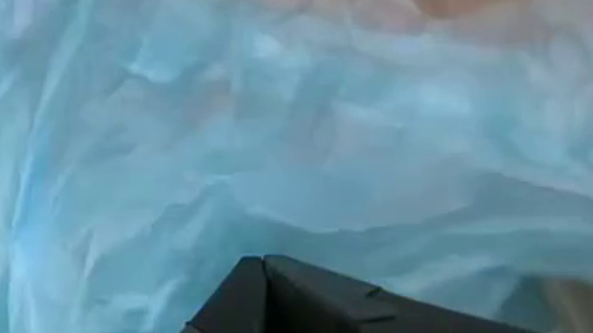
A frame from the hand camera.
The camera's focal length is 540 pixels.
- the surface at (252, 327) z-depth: 7.3 cm
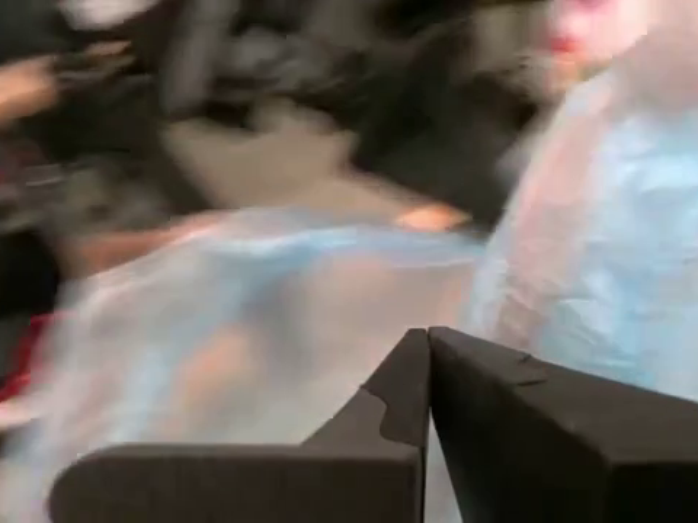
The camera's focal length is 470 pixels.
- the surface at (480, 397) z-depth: 6.9 cm
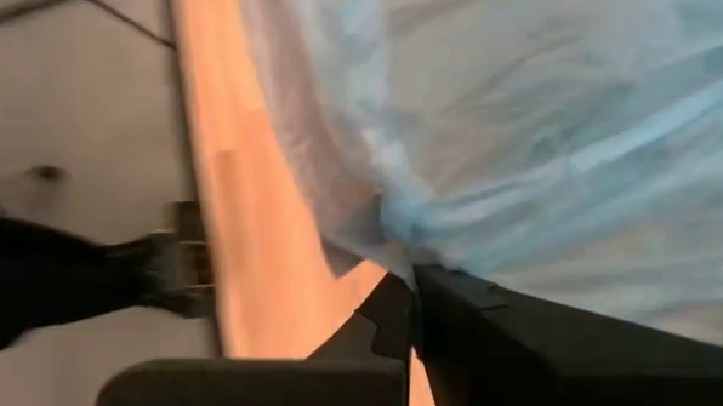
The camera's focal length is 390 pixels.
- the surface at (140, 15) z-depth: 146.7 cm
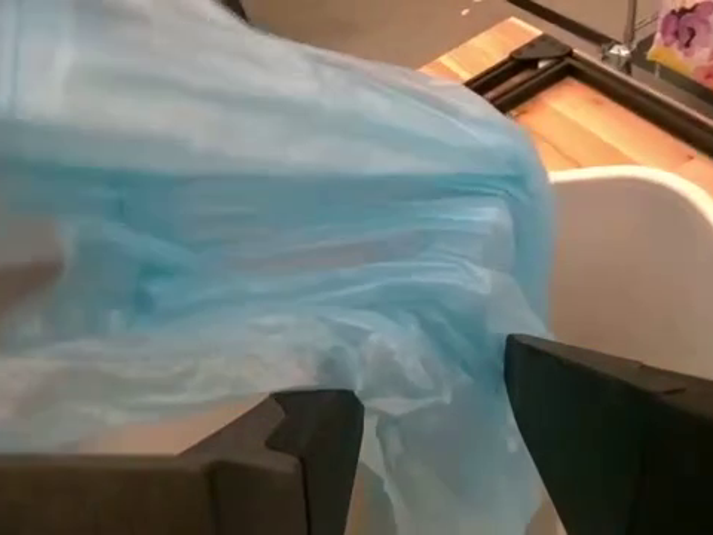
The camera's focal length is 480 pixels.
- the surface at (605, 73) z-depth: 58.1 cm
